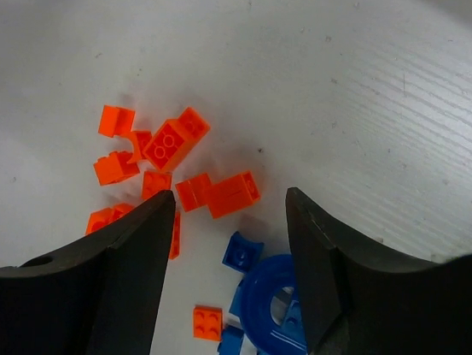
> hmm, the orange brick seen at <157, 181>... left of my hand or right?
The answer is left.
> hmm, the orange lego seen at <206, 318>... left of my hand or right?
The answer is left.
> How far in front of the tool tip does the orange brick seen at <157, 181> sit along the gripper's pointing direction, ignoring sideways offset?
The orange brick seen at <157, 181>: 0.9 in.
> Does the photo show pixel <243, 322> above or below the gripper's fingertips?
In the photo, pixel <243, 322> is below the gripper's fingertips.
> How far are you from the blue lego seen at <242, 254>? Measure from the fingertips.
Roughly 1.5 in.
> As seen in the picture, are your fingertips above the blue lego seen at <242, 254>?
Yes.
